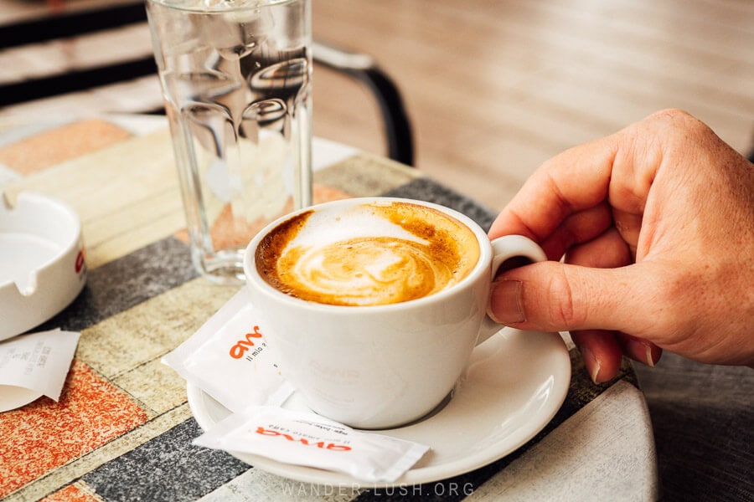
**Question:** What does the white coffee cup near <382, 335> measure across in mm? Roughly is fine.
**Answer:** 85

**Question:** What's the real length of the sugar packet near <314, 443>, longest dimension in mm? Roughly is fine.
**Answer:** 79

